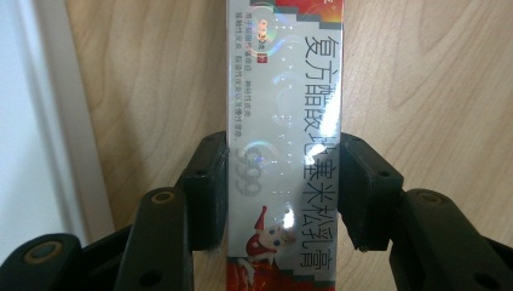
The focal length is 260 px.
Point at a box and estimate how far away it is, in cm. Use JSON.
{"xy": [286, 43], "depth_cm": 8.7}
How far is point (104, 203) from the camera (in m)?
0.115
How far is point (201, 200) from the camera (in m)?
0.075
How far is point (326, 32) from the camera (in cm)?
8.6
